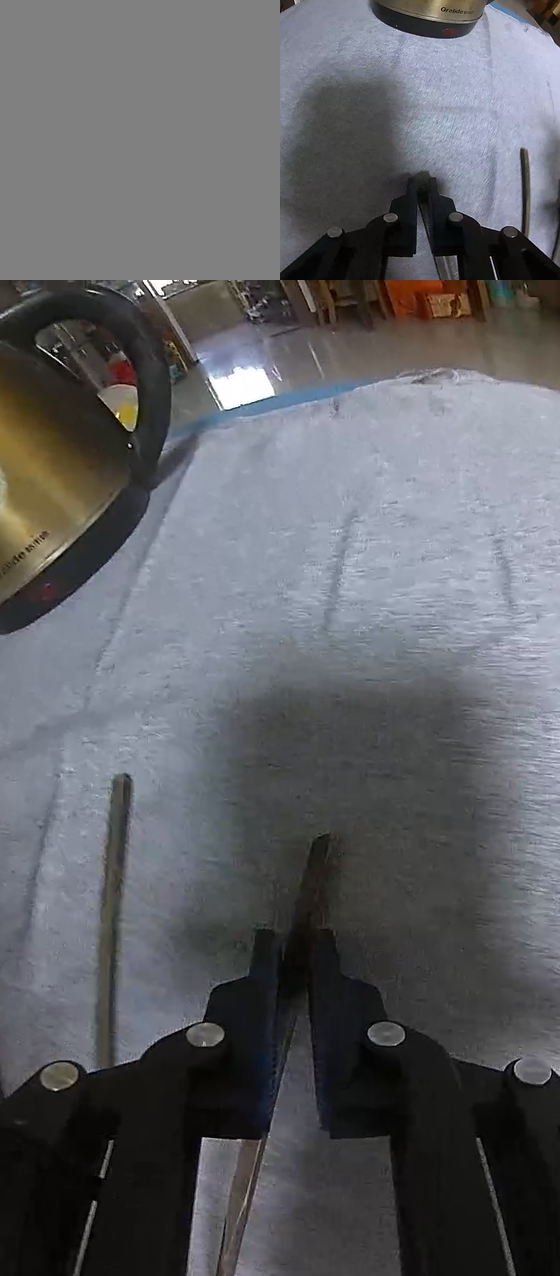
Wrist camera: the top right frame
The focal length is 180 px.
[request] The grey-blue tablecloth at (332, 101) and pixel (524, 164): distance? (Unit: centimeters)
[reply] 19.2 cm
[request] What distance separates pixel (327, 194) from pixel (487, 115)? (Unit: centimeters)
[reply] 15.8 cm
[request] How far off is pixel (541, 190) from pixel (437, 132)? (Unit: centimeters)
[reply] 13.1 cm
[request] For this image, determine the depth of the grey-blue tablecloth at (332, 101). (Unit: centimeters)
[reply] 13.8 cm
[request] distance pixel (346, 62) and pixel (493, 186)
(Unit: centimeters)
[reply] 18.1 cm
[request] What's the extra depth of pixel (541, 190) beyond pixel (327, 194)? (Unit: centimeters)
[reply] 3.8 cm
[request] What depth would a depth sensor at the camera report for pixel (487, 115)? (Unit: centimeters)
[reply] 16.5 cm
